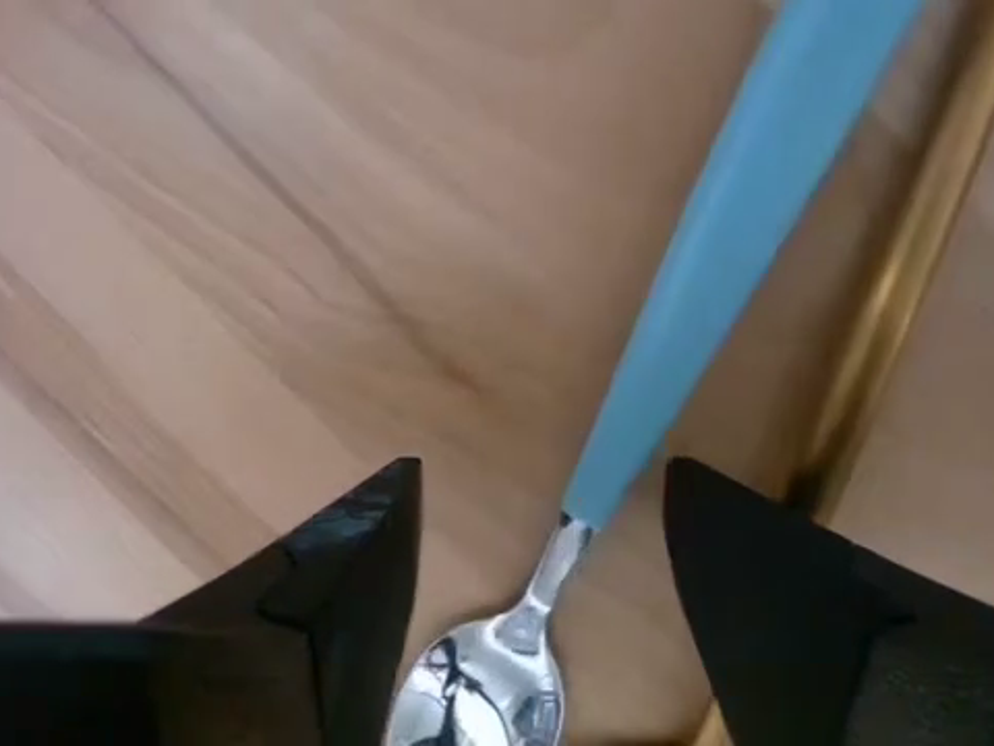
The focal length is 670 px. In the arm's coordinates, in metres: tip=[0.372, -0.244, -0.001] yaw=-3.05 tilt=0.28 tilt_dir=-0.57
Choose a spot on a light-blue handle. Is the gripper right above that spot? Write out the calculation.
Light-blue handle: at (831, 40)
Spot straight below the gripper: (545, 498)
Error right in the image ≈ 0.034 m
Error up in the image ≈ 0.064 m
Image right, in the arm's axes = (cos(yaw), sin(yaw)) = (cos(-3.05), sin(-3.05)) = (-0.996, -0.091)
Image up, in the arm's axes = (-sin(yaw), cos(yaw)) = (0.091, -0.996)
Move = error right × image right + error up × image up = 0.034 × (-0.996, -0.091) + 0.064 × (0.091, -0.996) = (-0.028, -0.067) m
New position = tip + move = (0.372, -0.244) + (-0.028, -0.067) = (0.344, -0.311) m
Distance to move = √((-0.028)² + (-0.067)²) = 0.073 m
Lined up (within 0.02 m)? 0.073 ≥ 0.02, so no
